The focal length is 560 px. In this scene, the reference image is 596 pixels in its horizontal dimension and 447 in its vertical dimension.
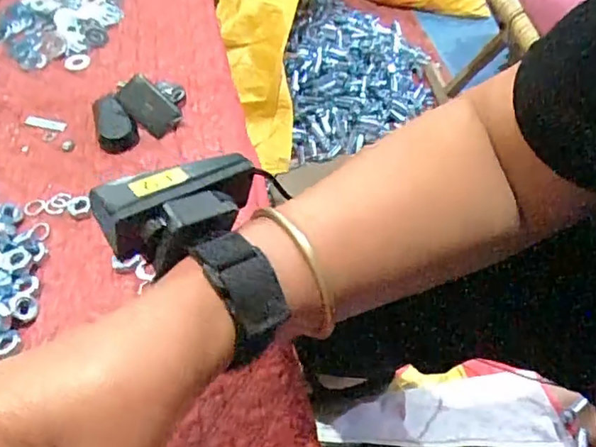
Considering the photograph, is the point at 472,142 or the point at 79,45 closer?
the point at 472,142

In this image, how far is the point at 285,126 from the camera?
102.5 cm

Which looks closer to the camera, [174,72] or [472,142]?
[472,142]

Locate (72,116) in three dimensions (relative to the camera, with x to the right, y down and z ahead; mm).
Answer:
(-183, -88, 463)

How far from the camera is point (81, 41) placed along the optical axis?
1.706 ft

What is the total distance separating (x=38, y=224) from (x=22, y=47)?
0.714 ft

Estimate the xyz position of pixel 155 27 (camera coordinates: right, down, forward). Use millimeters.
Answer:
(-136, -187, 538)

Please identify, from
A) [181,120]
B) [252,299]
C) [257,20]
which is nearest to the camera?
[252,299]

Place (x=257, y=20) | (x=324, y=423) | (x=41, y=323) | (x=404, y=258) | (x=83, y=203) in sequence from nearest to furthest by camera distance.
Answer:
(x=404, y=258) < (x=41, y=323) < (x=83, y=203) < (x=324, y=423) < (x=257, y=20)

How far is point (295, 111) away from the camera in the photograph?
1.063 m

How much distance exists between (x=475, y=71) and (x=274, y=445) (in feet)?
3.158

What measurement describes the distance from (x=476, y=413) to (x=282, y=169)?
1.746ft

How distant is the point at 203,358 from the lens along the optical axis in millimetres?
215

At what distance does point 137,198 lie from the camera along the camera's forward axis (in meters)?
0.243

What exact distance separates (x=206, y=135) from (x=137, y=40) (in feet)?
0.507

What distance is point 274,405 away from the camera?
315mm

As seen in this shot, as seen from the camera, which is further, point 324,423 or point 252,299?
point 324,423

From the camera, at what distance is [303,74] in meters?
1.084

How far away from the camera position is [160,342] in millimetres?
212

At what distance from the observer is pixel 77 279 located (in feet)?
1.209

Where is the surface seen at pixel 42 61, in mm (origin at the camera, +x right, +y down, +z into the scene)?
(-226, -144, 506)

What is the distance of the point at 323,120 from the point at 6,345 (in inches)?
31.46

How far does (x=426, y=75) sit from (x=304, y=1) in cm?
31.6
